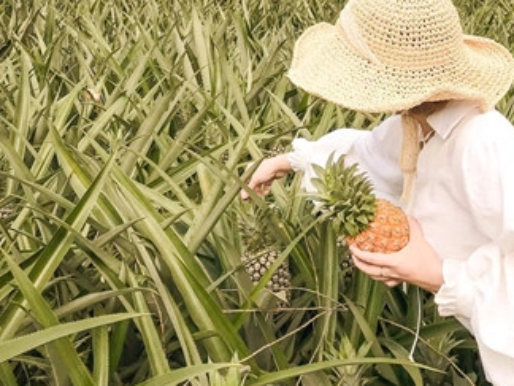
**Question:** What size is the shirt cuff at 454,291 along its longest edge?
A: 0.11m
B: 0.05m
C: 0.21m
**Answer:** A

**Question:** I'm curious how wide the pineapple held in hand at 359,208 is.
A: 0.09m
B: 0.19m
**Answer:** A

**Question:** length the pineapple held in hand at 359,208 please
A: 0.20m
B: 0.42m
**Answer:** A

